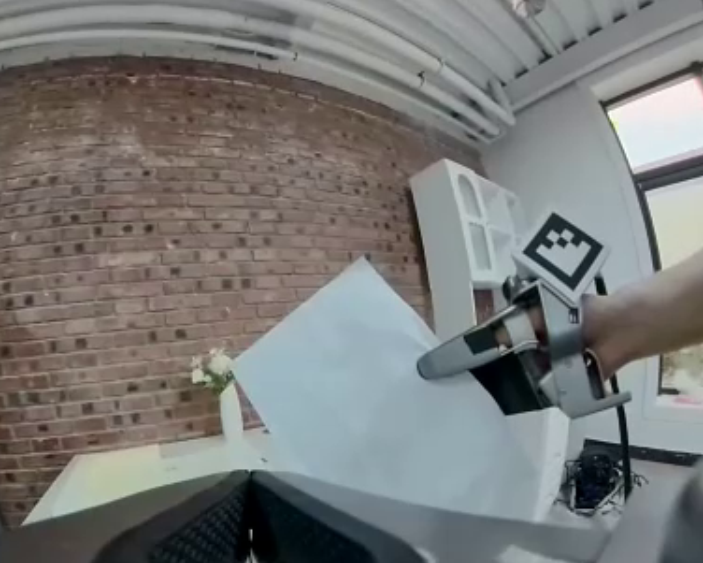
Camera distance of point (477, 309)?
Approx. 2014 millimeters.

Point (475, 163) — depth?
Approx. 2717 millimeters.

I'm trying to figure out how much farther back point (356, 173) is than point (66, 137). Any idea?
Approx. 890 millimeters.

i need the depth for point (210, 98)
Approx. 1186 millimeters.

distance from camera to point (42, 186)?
Approx. 652 millimeters.

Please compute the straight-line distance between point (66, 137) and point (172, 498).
Approx. 1431 millimeters.

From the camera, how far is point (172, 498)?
Approx. 59 millimeters.

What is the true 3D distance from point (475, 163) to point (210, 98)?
Approx. 2371 millimeters.

